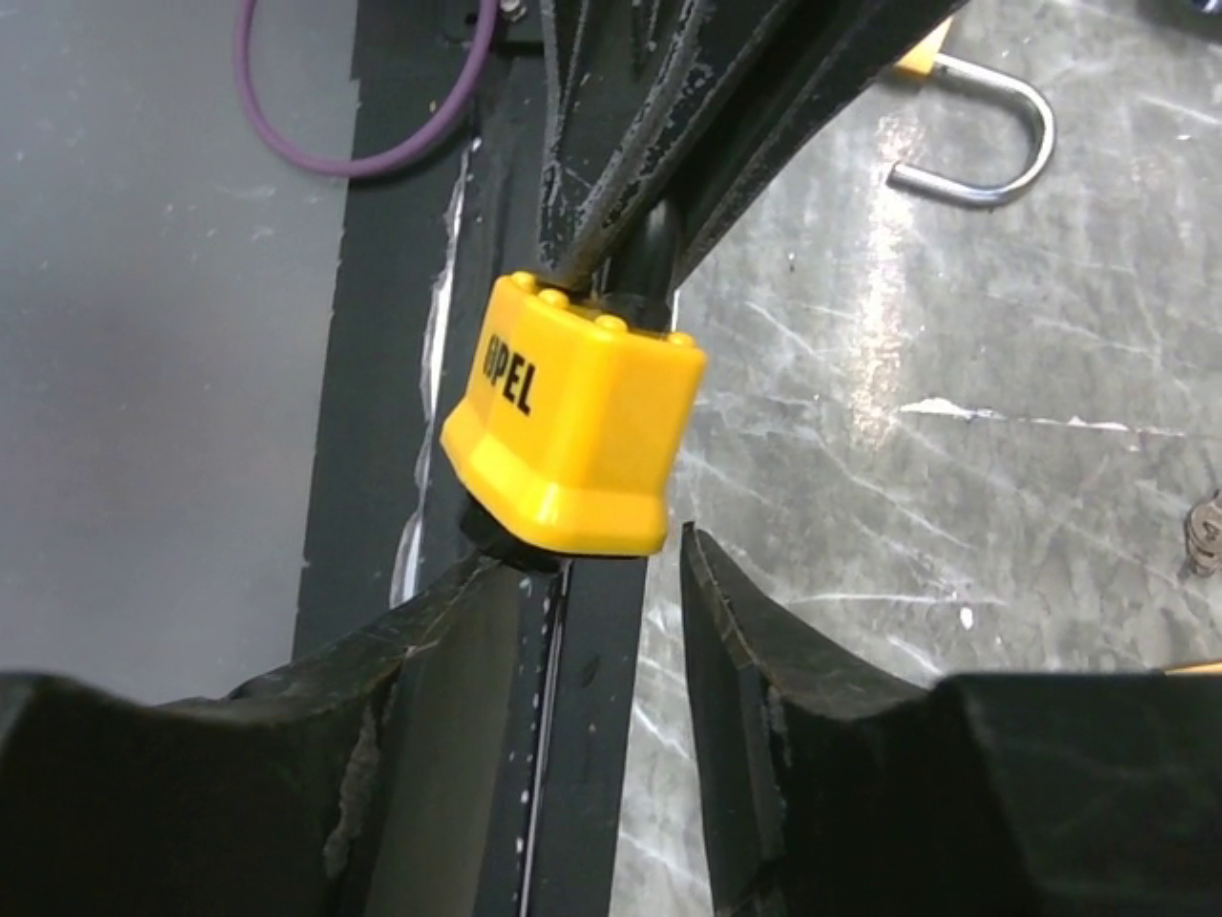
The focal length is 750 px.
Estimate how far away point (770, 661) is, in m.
0.083
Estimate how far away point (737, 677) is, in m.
0.079
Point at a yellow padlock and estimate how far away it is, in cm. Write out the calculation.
Pixel: (562, 434)
Opposite edges: (532, 543), (615, 315)
Apparent size = √((615 − 532)² + (543 − 315)²) = 243 px
True size ≈ 3.6 cm
Distance from the camera = focal length × true size / apparent size = 750 × 3.6 / 243 = 11.1 cm
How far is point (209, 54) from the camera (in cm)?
36.7
